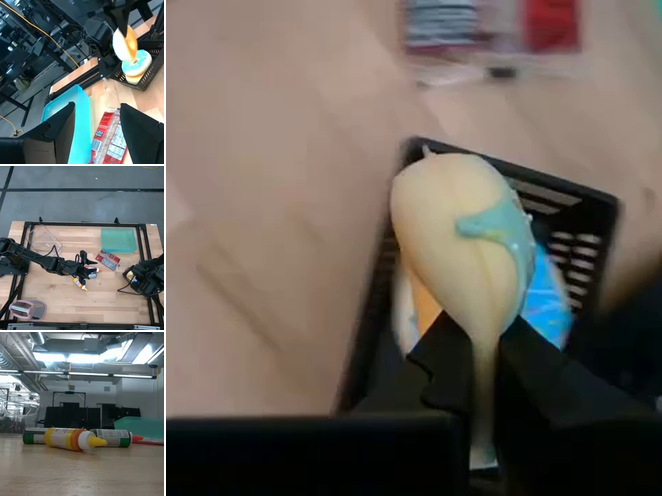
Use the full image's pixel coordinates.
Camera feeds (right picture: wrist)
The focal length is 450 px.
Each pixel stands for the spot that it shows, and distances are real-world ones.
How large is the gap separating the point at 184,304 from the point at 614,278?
253mm

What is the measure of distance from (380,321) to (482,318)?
15.1 centimetres

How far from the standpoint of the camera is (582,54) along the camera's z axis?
10.35 inches

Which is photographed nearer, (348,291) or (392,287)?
(392,287)

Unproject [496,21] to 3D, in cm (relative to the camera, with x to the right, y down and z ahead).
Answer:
(4.6, -12.8, 24.9)

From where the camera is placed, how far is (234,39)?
248 millimetres

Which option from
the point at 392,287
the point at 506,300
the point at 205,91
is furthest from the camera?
the point at 205,91

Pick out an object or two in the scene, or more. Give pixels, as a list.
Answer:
- black mesh basket [584, 219]

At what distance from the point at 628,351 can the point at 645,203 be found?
3.71 inches

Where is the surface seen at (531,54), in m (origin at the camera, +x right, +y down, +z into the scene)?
(0.069, -0.112, 0.256)

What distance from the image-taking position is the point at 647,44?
0.269m

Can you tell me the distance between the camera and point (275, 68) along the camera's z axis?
0.250 metres

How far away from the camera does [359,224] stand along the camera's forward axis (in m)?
0.259

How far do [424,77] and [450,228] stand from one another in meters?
0.187

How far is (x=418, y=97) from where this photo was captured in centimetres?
25.8

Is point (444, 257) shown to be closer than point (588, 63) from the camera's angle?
Yes

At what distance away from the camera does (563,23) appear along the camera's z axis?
0.254 meters

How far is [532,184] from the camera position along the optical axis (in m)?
0.217
